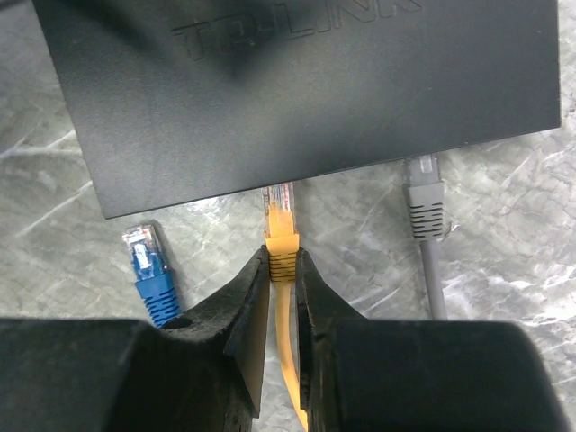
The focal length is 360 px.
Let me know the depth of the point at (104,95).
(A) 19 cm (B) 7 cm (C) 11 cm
(C)
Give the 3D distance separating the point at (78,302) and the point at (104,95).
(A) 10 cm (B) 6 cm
(A)
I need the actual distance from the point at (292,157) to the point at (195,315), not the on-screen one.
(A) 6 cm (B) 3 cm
(A)
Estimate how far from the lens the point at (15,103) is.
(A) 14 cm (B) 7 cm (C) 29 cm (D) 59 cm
(A)
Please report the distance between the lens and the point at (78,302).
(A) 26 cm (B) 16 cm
(B)
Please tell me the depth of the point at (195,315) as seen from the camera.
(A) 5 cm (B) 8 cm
(B)
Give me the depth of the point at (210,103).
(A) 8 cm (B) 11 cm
(B)
